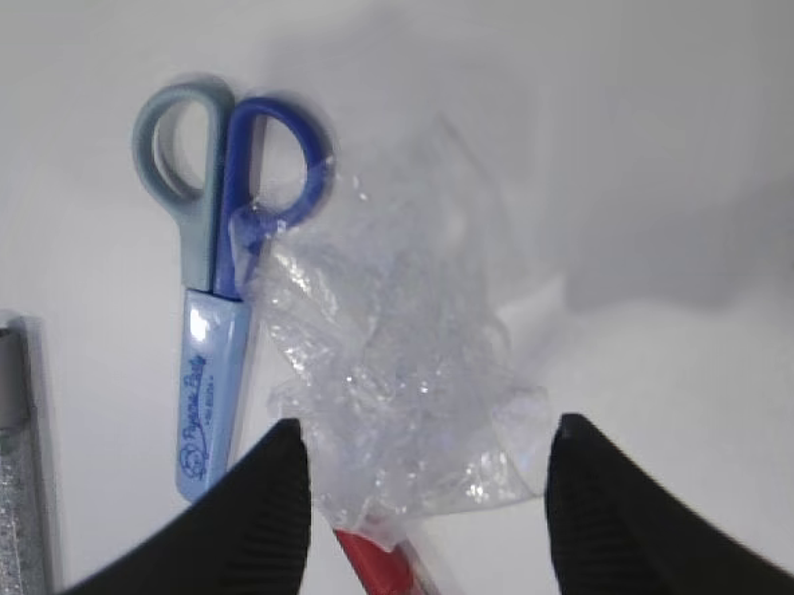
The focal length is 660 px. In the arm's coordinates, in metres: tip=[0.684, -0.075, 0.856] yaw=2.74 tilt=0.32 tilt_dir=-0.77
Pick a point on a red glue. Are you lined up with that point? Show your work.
Red glue: pixel (394, 590)
Spot straight below the gripper: (483, 331)
Error right in the picture ≈ -0.019 m
Error up in the picture ≈ -0.073 m
Picture right, in the arm's axes = (cos(yaw), sin(yaw)) = (cos(2.74), sin(2.74)) = (-0.920, 0.391)
Picture up, in the arm's axes = (-sin(yaw), cos(yaw)) = (-0.391, -0.920)
Move = error right × picture right + error up × picture up = -0.019 × (-0.920, 0.391) + (-0.073) × (-0.391, -0.920) = (0.046, 0.060) m
Goal = tip + move = (0.684, -0.075) + (0.046, 0.060) = (0.730, -0.015) m
Distance to move = √(0.046² + 0.060²) = 0.076 m
Lined up (within 0.02 m)? 0.076 ≥ 0.02, so no
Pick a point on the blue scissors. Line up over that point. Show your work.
Blue scissors: pixel (220, 308)
Spot straight below the gripper: (483, 331)
Error right in the picture ≈ -0.073 m
Error up in the picture ≈ 0.001 m
Picture right, in the arm's axes = (cos(yaw), sin(yaw)) = (cos(2.74), sin(2.74)) = (-0.920, 0.391)
Picture up, in the arm's axes = (-sin(yaw), cos(yaw)) = (-0.391, -0.920)
Move = error right × picture right + error up × picture up = -0.073 × (-0.920, 0.391) + 0.001 × (-0.391, -0.920) = (0.067, -0.029) m
Goal = tip + move = (0.684, -0.075) + (0.067, -0.029) = (0.751, -0.104) m
Distance to move = √(0.067² + (-0.029)²) = 0.073 m
Lined up before the move (within 0.02 m)? 0.073 ≥ 0.02, so no
